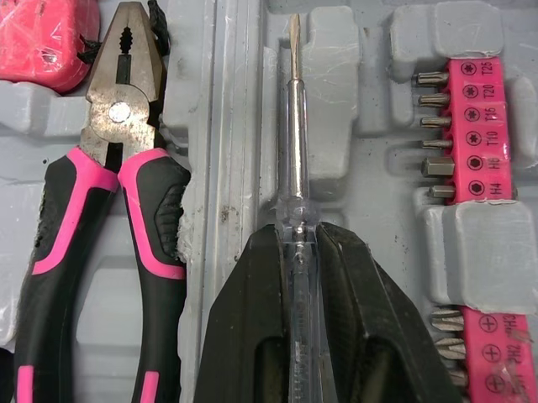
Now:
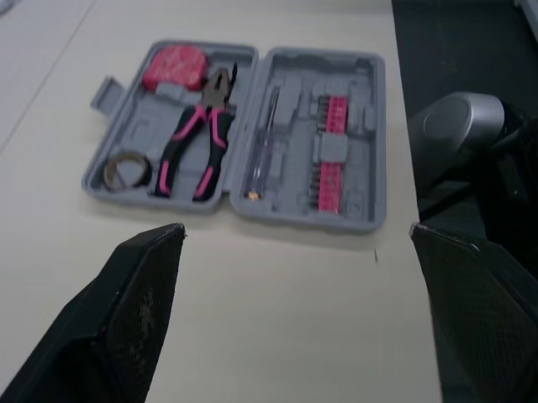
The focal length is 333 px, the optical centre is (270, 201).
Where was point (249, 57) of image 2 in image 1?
out of view
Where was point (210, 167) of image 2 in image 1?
[149, 364]
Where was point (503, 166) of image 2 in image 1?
out of view
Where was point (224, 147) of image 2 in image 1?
[176, 278]
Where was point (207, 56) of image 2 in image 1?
out of view
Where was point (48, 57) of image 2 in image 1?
out of view
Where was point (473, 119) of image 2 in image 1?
out of view
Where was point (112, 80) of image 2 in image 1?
out of view
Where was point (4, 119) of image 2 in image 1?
out of view
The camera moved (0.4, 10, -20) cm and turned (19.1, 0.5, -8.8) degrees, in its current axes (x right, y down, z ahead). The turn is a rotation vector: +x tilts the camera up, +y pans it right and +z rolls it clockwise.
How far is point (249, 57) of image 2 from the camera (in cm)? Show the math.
Match in image 1: out of view, so can't triangulate
Depth by eye ≈ 35.3 cm
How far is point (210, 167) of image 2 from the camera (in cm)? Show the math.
Match in image 1: (149, 364)
Lens distortion: small
Corrected for the turn = (149, 364) rotated by (-19.1, -0.5, 8.8) degrees = (74, 507)
Disparity in y = 507 − 167 = 340 px
Pixels from centre = 507 − 201 = 306 px
Depth = (focal length × move down − pixels from centre × move ahead) / disparity = (333 × 10 − 306 × (-20)) / 340 = (3330 − (-6120)) / 340 = 9450 / 340 = 27.8 cm
